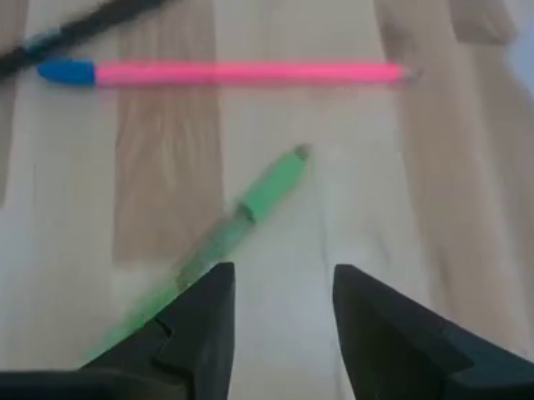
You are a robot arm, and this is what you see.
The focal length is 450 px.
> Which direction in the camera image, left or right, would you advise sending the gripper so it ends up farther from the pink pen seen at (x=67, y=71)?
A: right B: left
A
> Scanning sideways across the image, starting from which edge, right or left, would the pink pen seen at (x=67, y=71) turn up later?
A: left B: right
B
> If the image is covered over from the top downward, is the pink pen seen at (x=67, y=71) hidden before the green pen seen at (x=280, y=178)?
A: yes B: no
A
